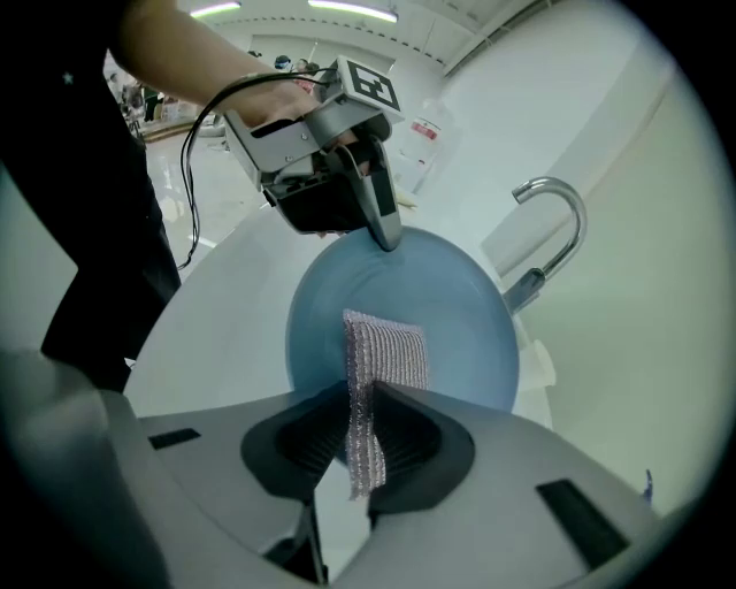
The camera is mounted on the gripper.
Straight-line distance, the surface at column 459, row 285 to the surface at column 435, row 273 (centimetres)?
3.5
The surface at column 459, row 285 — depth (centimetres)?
18.9
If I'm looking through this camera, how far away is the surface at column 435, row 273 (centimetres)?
18.6
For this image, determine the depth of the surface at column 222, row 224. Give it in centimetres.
112.2
